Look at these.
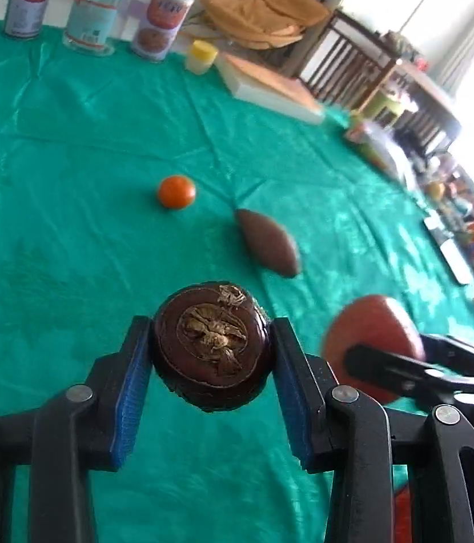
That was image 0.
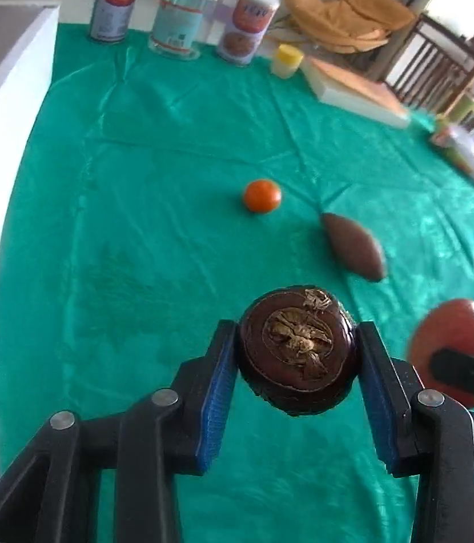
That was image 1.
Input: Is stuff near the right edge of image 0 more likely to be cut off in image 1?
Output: Yes
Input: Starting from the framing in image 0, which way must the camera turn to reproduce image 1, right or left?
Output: Left
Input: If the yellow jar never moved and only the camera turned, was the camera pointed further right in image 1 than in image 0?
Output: No
